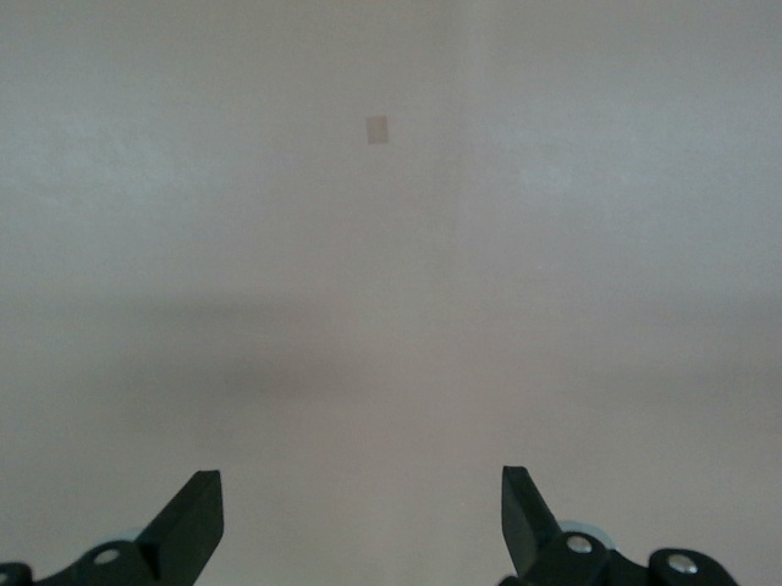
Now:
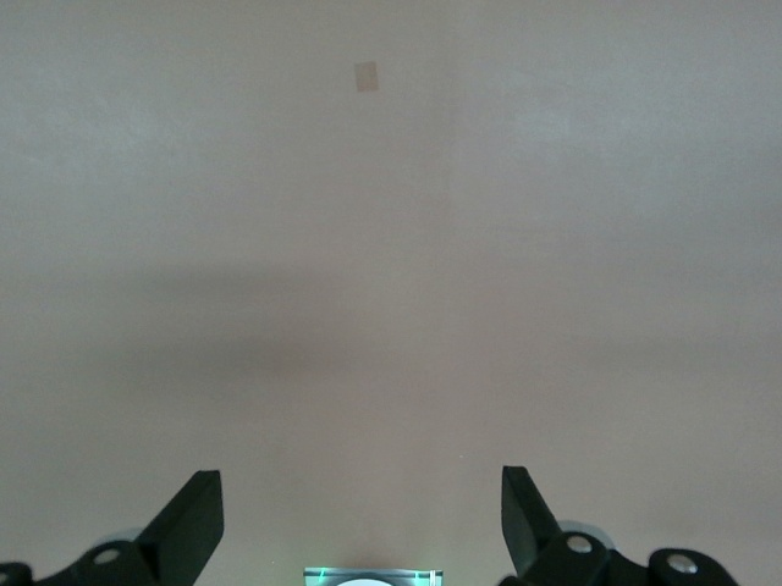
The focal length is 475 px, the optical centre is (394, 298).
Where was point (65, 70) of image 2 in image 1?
[88, 117]
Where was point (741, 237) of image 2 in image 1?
[738, 289]
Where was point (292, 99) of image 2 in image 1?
[305, 149]
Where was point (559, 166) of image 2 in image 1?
[561, 218]
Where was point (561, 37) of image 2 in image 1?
[563, 98]
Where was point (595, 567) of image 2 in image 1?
on the gripper
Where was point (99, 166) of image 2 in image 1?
[114, 208]
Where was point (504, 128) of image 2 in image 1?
[508, 181]
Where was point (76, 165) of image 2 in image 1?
[92, 206]
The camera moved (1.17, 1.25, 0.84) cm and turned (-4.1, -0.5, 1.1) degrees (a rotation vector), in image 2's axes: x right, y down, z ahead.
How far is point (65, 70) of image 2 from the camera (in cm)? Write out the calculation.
Match in image 1: (88, 117)
Lens distortion: small
With the camera's turn undone = (88, 117) rotated by (4.1, 0.5, -1.1) degrees = (81, 84)
Disparity in x = 81 - 65 = 16 px
Pixels from centre = 81 - 394 = -313 px
Depth = (focal length · move right - pixels from centre · move ahead) / disparity = (475 · 1.17 - (-313) · 0.84) / 16 = (555.75 - (-262.92)) / 16 = 818.67 / 16 = 51.2 cm
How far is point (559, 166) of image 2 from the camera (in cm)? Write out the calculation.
Match in image 1: (561, 218)
Lens distortion: small
With the camera's turn undone = (561, 218) rotated by (4.1, 0.5, -1.1) degrees = (566, 179)
Disparity in y = 179 - 166 = 13 px
Pixels from centre = 179 - 298 = -119 px
Depth = (focal length · move down - pixels from centre · move ahead) / disparity = (475 · 1.25 - (-119) · 0.84) / 13 = (593.75 - (-99.96)) / 13 = 693.71 / 13 = 53.4 cm
